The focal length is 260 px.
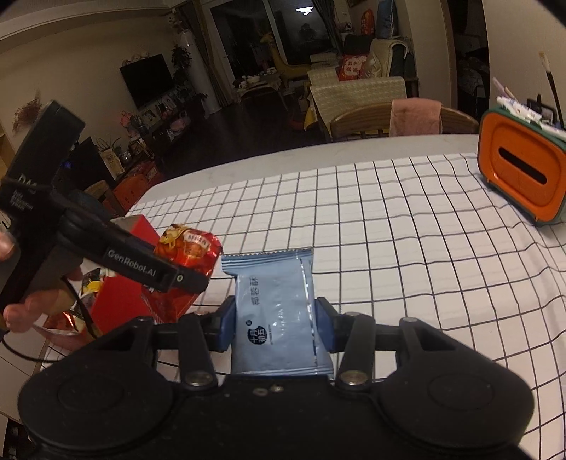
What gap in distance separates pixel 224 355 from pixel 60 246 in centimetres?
22.5

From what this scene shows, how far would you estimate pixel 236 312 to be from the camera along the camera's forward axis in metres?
0.133

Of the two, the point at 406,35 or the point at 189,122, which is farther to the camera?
the point at 189,122

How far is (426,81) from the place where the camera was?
151.2 centimetres

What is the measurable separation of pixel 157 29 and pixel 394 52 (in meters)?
3.961

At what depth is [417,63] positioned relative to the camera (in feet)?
4.693

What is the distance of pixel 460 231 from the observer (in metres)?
0.315

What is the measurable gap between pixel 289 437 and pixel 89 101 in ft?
11.075

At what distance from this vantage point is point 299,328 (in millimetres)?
124

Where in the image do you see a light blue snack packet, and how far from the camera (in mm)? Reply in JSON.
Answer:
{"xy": [278, 311], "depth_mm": 132}

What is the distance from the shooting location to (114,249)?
0.467ft

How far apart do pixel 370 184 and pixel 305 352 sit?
0.396 metres

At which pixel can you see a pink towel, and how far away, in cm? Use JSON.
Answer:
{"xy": [416, 117], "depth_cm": 61.3}

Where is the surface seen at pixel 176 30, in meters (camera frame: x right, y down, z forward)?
(-1.825, -3.814, 3.374)

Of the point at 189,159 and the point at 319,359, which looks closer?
the point at 319,359

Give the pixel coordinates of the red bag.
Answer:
(188, 262)

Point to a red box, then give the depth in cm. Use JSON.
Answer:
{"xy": [124, 297], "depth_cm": 30.6}

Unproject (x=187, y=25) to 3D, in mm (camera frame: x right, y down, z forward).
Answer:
(-1601, -3870, 3327)

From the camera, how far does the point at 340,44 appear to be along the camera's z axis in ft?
11.387

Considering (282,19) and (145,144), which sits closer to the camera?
(145,144)

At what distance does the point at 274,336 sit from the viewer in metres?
0.123
